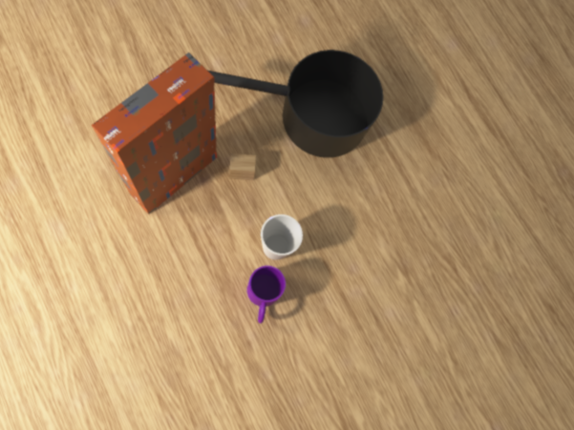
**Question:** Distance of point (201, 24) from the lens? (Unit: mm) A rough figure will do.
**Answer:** Point (201, 24) is at a depth of 1185 mm.

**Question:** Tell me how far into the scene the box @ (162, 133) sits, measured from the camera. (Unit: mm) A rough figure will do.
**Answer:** The range from the camera to the box @ (162, 133) is 801 mm.

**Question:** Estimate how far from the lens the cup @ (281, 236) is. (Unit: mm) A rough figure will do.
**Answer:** In this image, the depth of the cup @ (281, 236) is roughly 1064 mm.

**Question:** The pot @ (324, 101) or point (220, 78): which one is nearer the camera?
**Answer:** Comparing the pot @ (324, 101) with point (220, 78), the nearer to the camera is point (220, 78).

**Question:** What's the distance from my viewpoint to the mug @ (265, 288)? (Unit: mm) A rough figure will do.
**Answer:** In this image, the depth of the mug @ (265, 288) is roughly 1031 mm.

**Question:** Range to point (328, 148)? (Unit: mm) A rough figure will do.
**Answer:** Point (328, 148) has a depth from the camera of 1076 mm.

